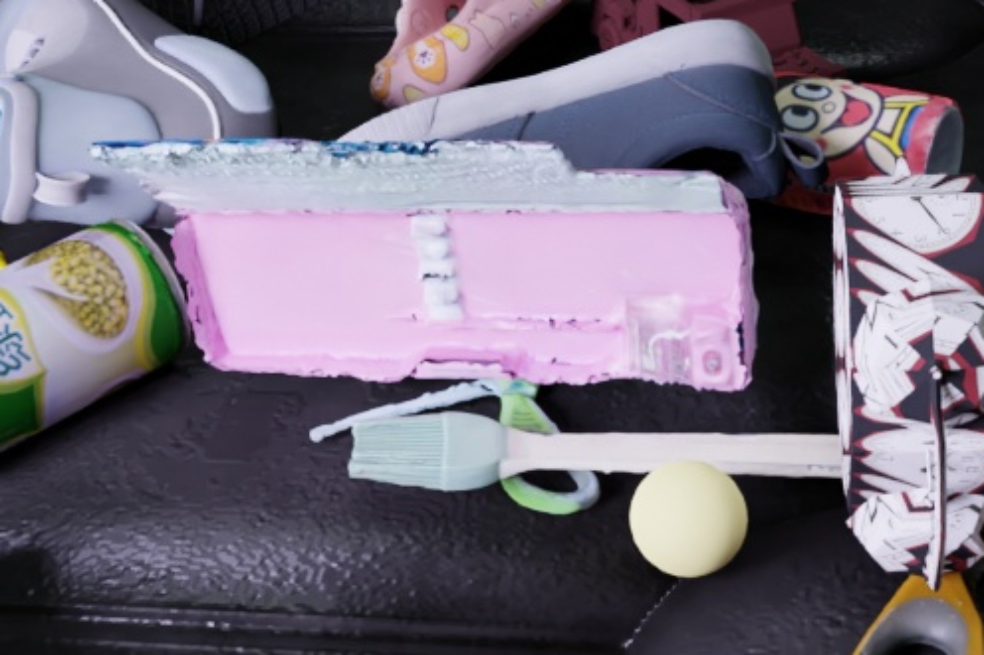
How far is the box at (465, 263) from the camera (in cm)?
68.9
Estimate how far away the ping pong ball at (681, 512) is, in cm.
62.9
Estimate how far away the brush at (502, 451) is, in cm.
67.1
